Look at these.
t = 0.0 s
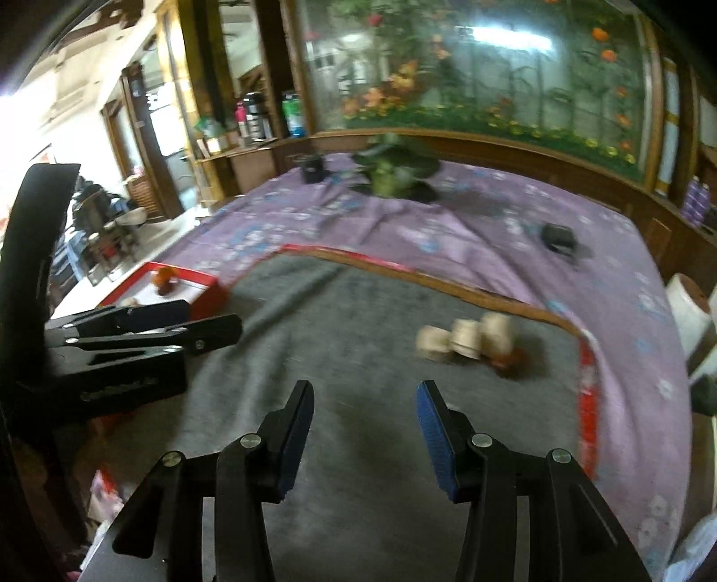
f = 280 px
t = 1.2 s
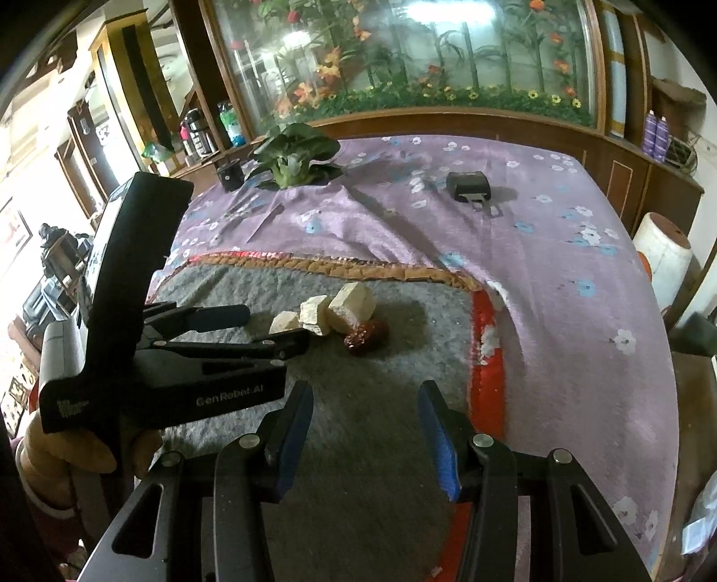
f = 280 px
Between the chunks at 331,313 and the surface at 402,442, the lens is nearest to the surface at 402,442.
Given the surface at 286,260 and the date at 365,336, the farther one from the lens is the surface at 286,260.
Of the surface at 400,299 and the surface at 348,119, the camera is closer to the surface at 400,299.
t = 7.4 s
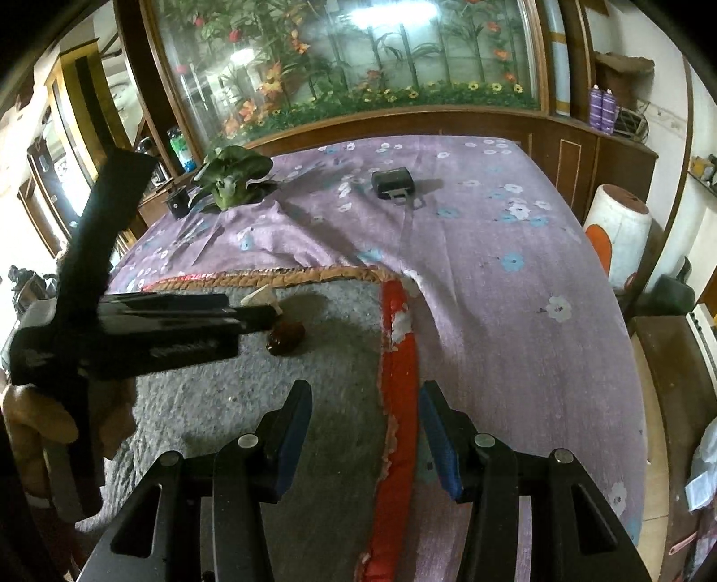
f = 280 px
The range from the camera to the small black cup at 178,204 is 19.7 inches.
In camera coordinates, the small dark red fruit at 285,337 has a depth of 7.2 inches.
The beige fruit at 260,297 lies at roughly 8.0 inches from the camera.
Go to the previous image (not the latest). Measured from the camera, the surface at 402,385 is 6.4 inches away.
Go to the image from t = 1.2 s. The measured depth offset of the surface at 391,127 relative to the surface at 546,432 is 35.7 inches.
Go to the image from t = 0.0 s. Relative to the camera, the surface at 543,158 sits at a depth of 34.0 inches.
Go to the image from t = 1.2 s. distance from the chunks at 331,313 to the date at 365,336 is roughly 1.1 inches
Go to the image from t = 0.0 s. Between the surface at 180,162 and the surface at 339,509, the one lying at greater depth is the surface at 180,162.
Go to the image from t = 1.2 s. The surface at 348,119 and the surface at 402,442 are 53.1 inches apart.
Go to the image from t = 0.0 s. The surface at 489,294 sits 9.9 inches from the camera.
